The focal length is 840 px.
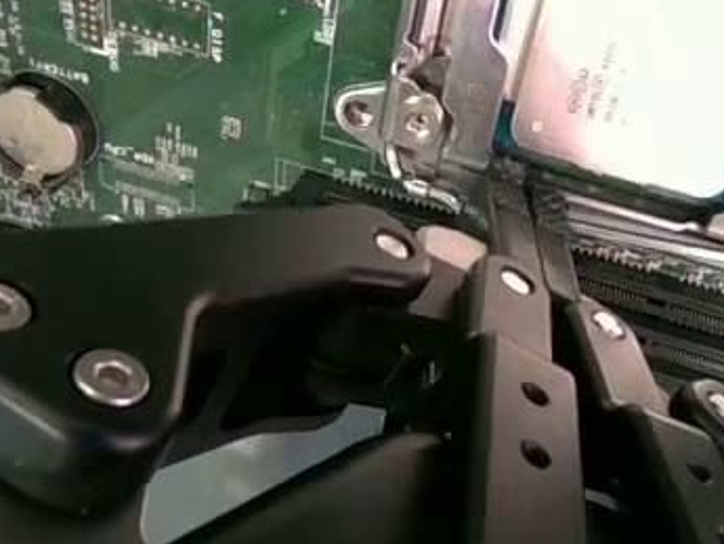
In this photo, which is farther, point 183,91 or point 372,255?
point 183,91

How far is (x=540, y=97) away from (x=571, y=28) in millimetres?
13

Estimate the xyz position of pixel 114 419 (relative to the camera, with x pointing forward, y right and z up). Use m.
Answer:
(0.070, -0.020, -0.012)

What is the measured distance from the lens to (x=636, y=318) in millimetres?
164

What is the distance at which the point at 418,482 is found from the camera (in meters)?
0.082

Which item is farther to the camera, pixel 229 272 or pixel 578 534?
pixel 229 272

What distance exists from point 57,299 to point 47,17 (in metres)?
0.107

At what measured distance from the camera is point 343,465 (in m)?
0.081

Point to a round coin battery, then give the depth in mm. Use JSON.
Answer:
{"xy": [30, 124], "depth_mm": 176}

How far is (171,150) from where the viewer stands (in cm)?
17.7

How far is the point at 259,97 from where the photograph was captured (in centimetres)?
16.3

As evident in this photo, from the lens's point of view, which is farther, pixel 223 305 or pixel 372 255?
pixel 372 255

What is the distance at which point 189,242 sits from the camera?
95 millimetres

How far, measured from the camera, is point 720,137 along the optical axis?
0.430 feet

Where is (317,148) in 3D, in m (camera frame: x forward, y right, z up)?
(0.165, -0.008, 0.024)

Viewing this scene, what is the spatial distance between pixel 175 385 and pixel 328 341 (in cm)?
3.4

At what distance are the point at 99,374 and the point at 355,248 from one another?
0.140 ft

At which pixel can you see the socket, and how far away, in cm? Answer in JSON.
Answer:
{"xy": [683, 7], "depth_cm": 12.1}

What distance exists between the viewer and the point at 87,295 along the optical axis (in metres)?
0.081
